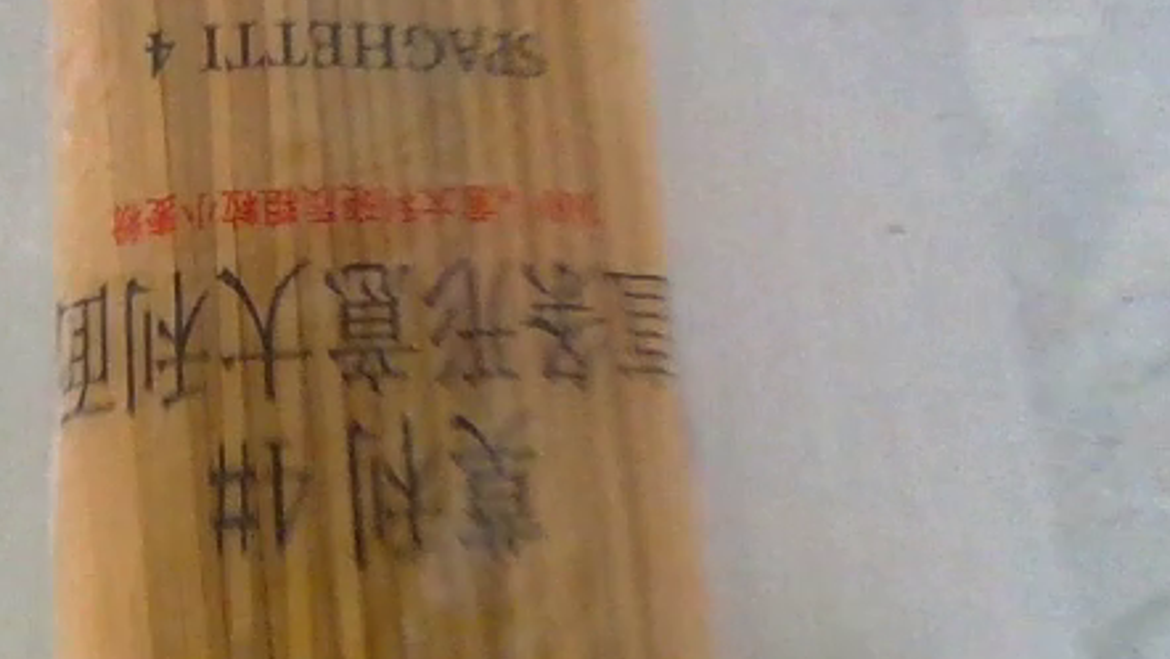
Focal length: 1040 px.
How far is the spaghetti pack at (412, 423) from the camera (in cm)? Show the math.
Actual span: about 6.7 cm
Opposite edges: (59, 425), (681, 422)
Span in the image = sqrt((681 - 59)^2 + (425 - 422)^2) = 622 px
Distance from the camera = focal length * actual span / span in the image = 1040 * 6.7 / 622 = 11.2 cm
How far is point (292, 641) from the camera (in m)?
0.10
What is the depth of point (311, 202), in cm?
11.5
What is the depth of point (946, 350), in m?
0.15
